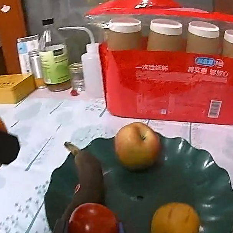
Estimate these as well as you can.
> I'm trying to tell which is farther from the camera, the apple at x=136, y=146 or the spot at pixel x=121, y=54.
The spot at pixel x=121, y=54 is the more distant one.
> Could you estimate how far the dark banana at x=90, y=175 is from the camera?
Depth: 0.285 m.
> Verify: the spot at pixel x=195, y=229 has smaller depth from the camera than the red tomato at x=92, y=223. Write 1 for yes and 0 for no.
0
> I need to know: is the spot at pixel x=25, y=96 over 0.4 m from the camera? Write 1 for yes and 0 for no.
1
